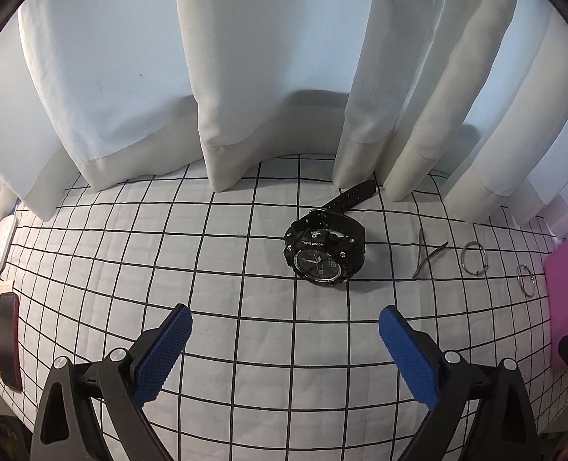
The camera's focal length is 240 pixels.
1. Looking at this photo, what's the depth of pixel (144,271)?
In camera coordinates, pixel (144,271) has a depth of 20.5 centimetres.
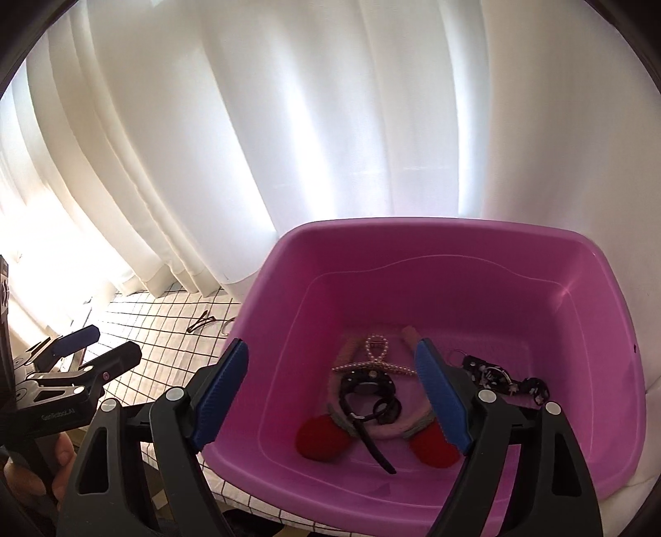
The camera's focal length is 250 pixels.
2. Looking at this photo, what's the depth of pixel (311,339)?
In camera coordinates, pixel (311,339) has a depth of 28.6 centimetres.
